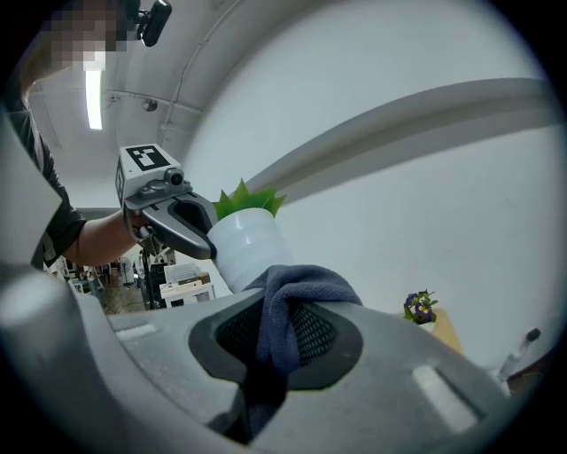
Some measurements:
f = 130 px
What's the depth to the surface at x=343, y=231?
54.1cm.
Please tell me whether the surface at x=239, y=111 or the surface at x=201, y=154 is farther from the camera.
The surface at x=201, y=154.
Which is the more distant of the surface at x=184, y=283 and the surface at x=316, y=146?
The surface at x=184, y=283.
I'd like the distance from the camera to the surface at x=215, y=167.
95.2cm.
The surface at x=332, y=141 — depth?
46.7cm.
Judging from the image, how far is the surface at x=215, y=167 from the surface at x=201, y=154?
49.0cm.
